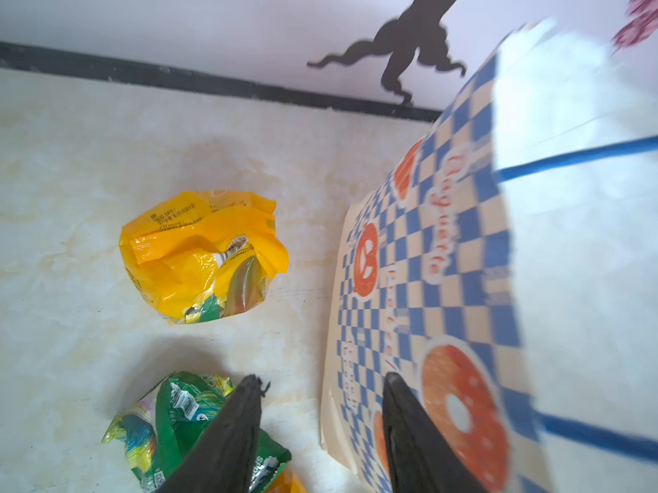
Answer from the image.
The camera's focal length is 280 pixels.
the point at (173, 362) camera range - 29 centimetres.
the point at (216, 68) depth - 37 centimetres.
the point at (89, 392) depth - 26 centimetres.
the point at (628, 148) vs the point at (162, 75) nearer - The point at (628, 148).
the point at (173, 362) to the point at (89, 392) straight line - 7 centimetres.
